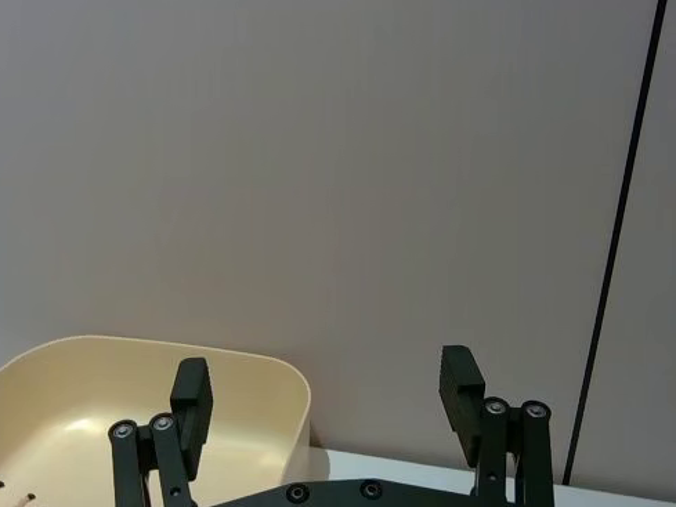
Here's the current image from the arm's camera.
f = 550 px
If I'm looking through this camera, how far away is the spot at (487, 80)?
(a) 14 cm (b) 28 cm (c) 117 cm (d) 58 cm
b
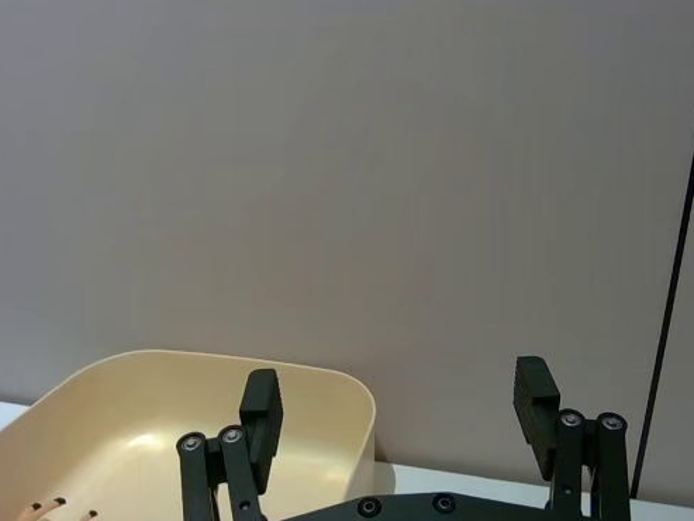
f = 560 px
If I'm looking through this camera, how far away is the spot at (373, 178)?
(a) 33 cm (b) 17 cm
a
